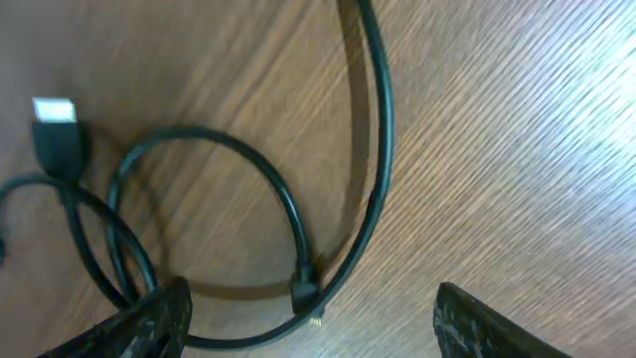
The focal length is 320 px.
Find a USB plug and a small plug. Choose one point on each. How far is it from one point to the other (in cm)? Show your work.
USB plug: pixel (55, 124), depth ≈ 15.6 cm
Small plug: pixel (304, 294), depth ≈ 15.7 cm
Gap across the image ≈ 14.8 cm
Depth gap = 15.7 − 15.6 = 0.1 cm
Distance = √(gap across the image² + depth gap²) = √(14.8² + 0.1²) = 14.8 cm
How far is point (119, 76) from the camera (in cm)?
16.1
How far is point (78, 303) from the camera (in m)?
0.21
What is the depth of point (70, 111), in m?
0.16
